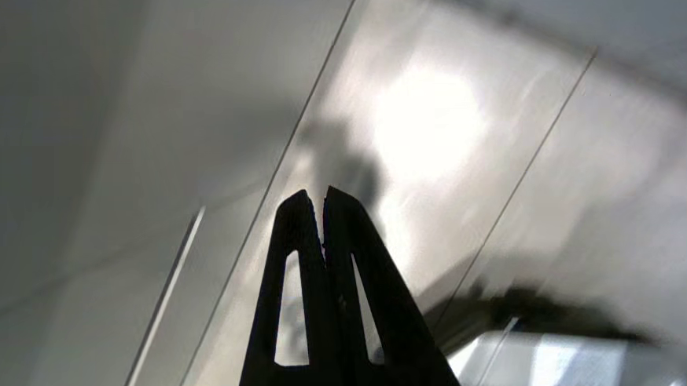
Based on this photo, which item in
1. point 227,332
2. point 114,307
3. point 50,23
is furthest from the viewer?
point 227,332

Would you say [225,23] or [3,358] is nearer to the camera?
[3,358]

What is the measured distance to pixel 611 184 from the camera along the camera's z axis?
35.45 inches

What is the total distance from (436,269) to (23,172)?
80.4 centimetres

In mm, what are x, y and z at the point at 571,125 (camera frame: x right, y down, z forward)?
(367, -108, 891)

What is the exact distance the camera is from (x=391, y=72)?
904mm

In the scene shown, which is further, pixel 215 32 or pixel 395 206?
pixel 395 206

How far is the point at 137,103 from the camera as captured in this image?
303mm

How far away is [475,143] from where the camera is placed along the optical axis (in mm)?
909

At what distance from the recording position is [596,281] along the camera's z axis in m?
0.93

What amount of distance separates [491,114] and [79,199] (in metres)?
0.74

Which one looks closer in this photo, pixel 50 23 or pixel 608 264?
pixel 50 23

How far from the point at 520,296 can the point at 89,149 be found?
0.83 metres

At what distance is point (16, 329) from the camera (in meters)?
0.27

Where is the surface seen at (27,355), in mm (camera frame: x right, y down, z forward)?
(-203, 103, 297)

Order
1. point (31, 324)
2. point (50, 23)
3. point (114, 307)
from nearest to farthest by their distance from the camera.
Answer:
point (50, 23), point (31, 324), point (114, 307)

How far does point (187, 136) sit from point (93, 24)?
181 millimetres

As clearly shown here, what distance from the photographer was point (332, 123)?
0.93 m

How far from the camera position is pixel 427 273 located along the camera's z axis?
37.44 inches

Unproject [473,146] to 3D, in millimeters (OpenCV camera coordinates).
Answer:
(216, -78, 910)

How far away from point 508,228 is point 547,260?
0.09 m

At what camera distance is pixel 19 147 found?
21.3 centimetres

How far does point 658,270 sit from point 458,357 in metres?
0.43
